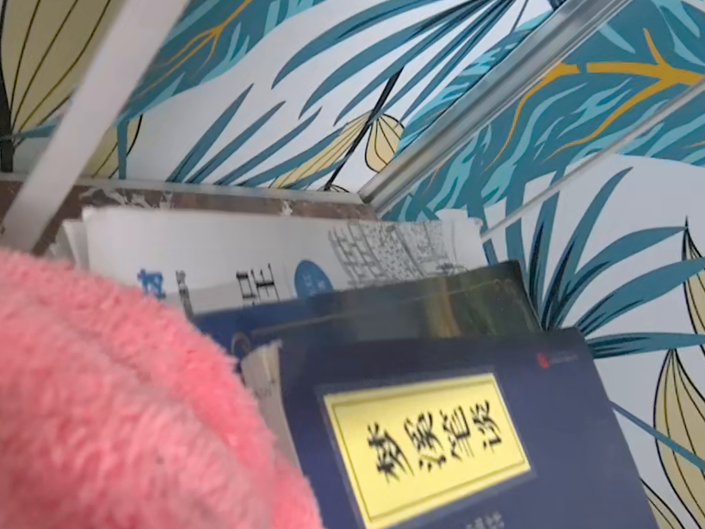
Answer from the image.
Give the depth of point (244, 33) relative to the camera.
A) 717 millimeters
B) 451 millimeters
B

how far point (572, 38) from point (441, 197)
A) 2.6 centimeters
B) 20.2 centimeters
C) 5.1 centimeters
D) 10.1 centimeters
B

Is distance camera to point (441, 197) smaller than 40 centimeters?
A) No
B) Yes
A

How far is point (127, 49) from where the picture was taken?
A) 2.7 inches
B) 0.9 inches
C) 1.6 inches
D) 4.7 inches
D

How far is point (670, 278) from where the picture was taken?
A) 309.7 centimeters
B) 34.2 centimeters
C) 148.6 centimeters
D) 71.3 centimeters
D

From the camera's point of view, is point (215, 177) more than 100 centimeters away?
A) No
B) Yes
A

